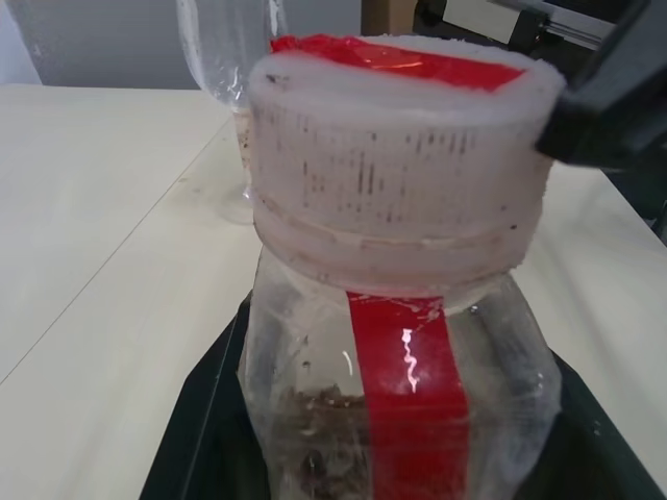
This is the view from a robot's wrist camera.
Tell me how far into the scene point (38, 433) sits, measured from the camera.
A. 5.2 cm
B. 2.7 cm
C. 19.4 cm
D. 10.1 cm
C. 19.4 cm
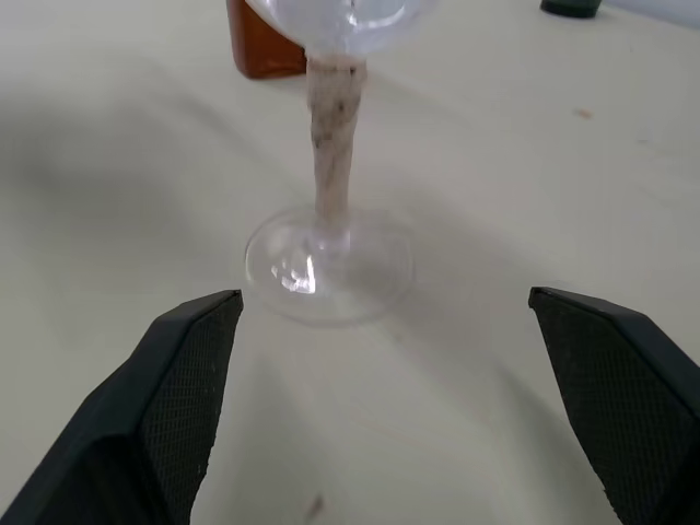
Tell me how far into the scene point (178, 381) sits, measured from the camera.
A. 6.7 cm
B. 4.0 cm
A. 6.7 cm
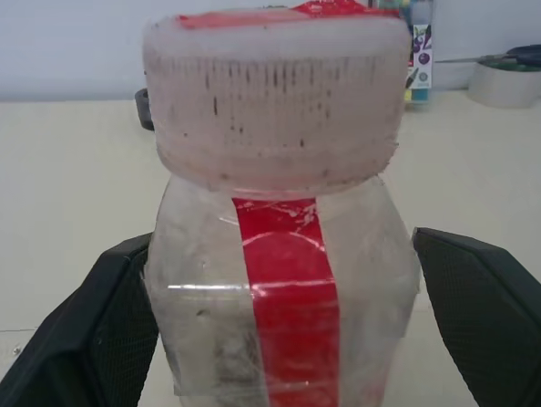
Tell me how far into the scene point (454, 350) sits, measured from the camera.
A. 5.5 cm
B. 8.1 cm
B. 8.1 cm
